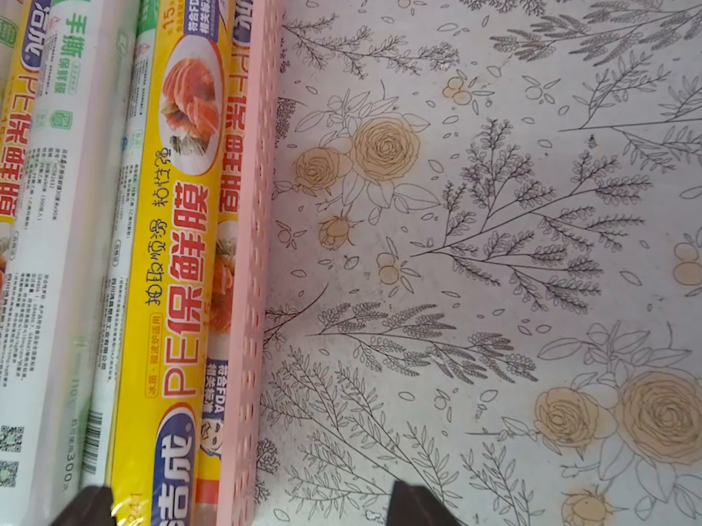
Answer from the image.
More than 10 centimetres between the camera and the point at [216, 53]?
Yes.

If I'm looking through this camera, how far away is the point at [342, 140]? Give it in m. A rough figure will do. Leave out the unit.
0.28

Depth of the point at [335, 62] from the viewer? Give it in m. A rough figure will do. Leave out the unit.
0.29

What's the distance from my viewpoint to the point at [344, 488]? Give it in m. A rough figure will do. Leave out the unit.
0.24

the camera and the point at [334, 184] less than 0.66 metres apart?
Yes.

